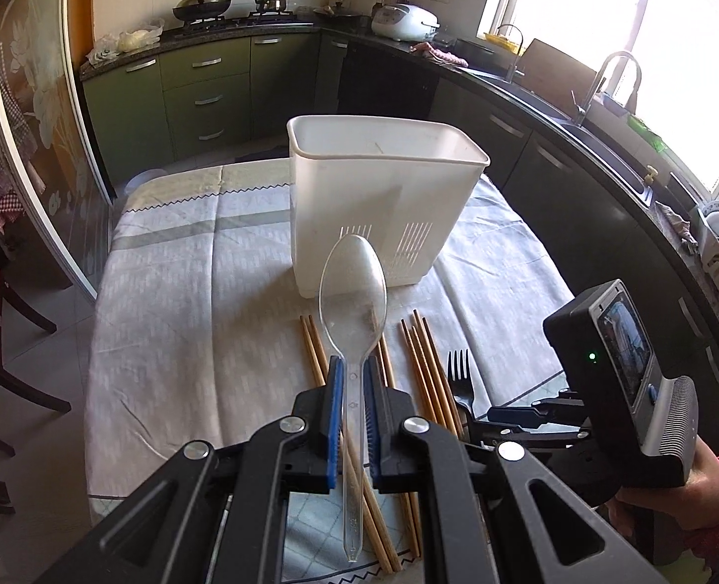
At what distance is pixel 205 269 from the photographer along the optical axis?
11.47 inches

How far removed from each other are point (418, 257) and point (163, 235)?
0.964 feet

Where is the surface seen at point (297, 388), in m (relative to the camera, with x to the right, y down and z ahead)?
(-0.051, 0.080, 0.241)

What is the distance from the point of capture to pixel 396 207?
0.215 meters

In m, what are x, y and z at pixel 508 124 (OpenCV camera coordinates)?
(0.462, -0.513, 0.755)

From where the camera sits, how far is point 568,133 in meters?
0.665

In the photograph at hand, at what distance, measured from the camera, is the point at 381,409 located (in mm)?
86

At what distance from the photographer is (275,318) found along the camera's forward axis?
0.904 ft

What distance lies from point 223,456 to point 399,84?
1.319 meters

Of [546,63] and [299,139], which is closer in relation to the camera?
[299,139]

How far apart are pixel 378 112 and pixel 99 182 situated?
4.670 feet

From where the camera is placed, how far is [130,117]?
1.006 m

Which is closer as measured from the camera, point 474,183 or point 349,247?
point 349,247

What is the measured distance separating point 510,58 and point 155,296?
63.96 inches

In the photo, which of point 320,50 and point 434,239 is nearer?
point 434,239

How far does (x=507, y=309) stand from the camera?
33.0 centimetres

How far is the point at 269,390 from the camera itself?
236 mm

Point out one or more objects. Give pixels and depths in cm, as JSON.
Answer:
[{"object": "white slotted plastic utensil bin", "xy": [379, 199], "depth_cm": 20.3}]
